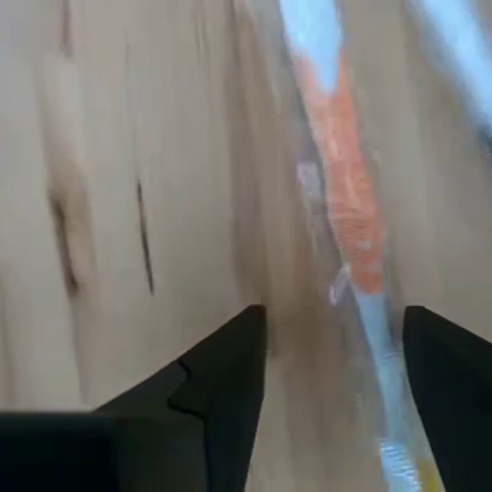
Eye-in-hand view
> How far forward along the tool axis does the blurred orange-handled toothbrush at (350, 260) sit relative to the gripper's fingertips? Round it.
1 centimeter.
